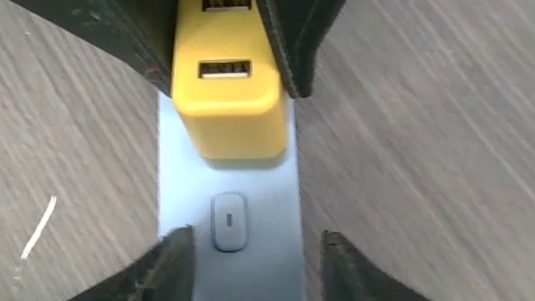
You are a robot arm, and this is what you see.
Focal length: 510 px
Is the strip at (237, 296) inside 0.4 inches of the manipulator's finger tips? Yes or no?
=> No
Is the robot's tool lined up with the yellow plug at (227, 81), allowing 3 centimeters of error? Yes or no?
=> No
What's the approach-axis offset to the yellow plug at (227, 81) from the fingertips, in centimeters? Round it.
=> 1
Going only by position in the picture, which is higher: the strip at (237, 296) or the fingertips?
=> The fingertips
